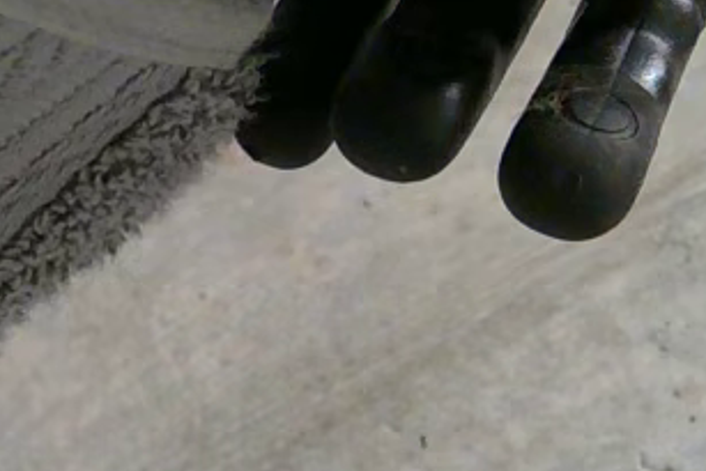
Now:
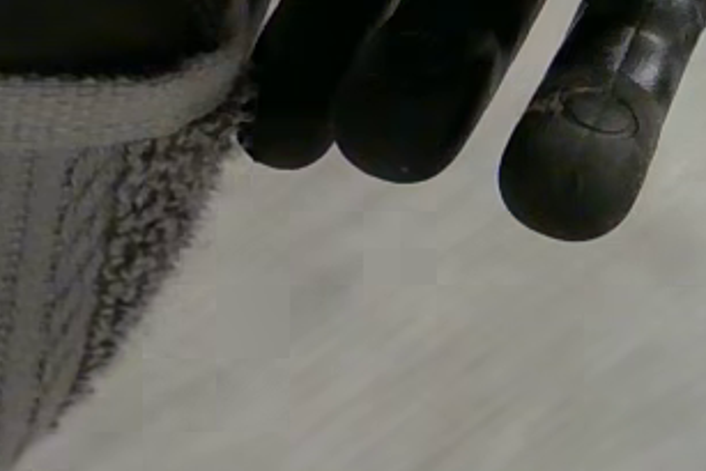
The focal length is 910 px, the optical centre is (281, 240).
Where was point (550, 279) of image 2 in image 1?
out of view
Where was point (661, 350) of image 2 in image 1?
out of view
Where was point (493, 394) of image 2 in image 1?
out of view
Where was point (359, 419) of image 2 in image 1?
out of view
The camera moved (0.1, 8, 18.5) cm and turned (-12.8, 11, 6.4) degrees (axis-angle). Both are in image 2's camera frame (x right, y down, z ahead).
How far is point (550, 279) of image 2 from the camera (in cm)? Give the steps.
Same point in image 1: out of view, so can't triangulate
Depth by eye ≈ 53.7 cm
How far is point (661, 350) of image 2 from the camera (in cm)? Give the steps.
Same point in image 1: out of view, so can't triangulate
Depth by eye ≈ 52.4 cm
